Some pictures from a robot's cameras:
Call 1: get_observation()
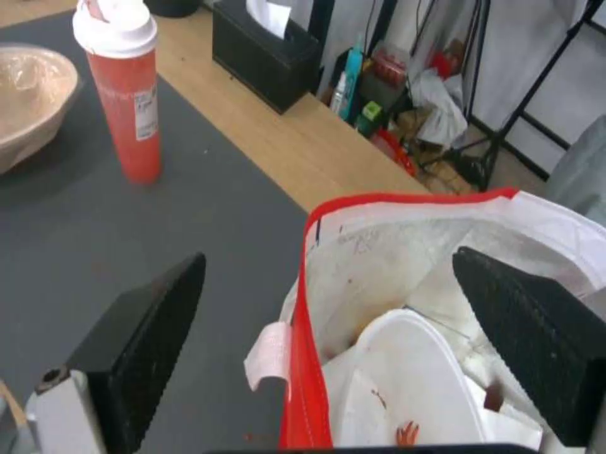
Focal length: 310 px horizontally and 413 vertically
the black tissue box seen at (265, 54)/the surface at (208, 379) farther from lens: black tissue box seen at (265, 54)
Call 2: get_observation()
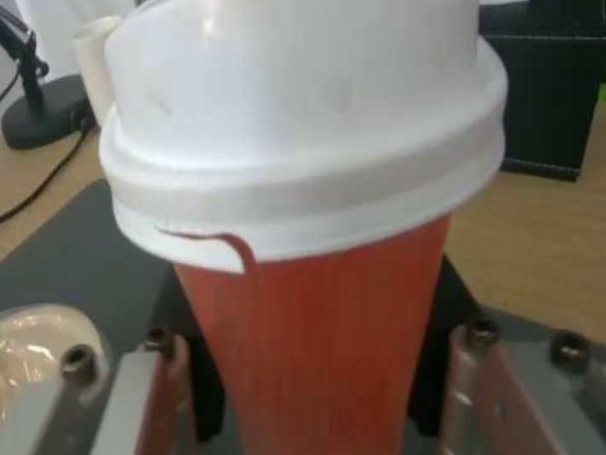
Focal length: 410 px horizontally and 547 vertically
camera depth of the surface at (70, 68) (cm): 84.0
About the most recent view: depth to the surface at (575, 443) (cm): 7.1
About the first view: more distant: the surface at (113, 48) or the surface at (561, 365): surface at (113, 48)
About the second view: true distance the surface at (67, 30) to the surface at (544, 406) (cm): 93.8
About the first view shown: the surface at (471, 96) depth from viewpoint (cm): 233.8
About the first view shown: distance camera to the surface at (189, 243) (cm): 46.1
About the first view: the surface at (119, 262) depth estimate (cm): 41.9
